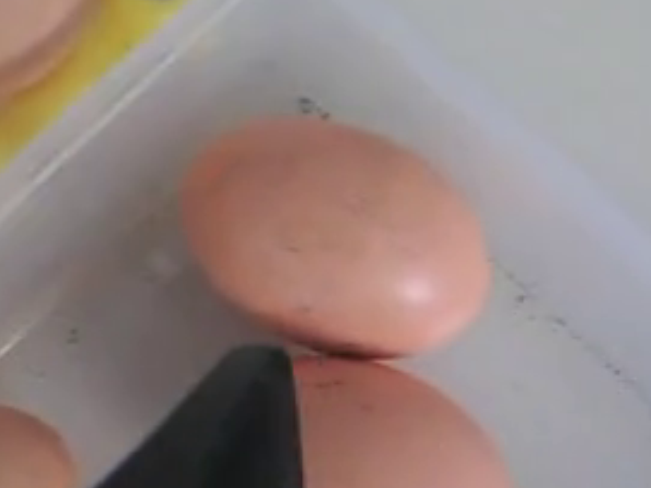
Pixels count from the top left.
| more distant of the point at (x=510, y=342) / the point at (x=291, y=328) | point at (x=510, y=342) |
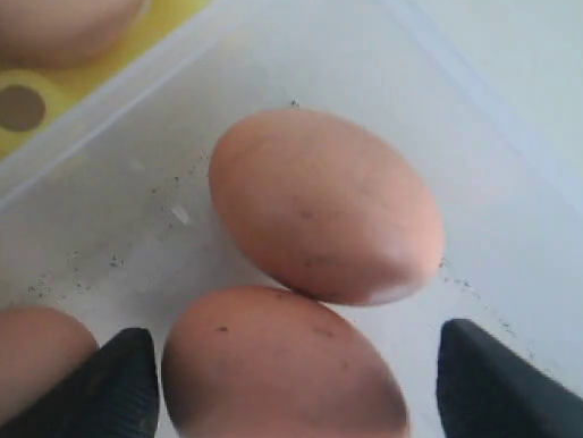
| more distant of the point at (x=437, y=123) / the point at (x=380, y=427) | point at (x=437, y=123) |
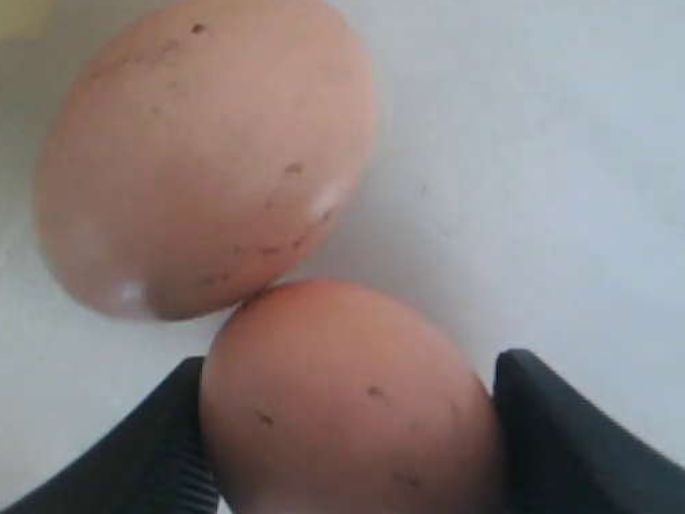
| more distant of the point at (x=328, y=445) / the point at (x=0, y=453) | point at (x=0, y=453) |
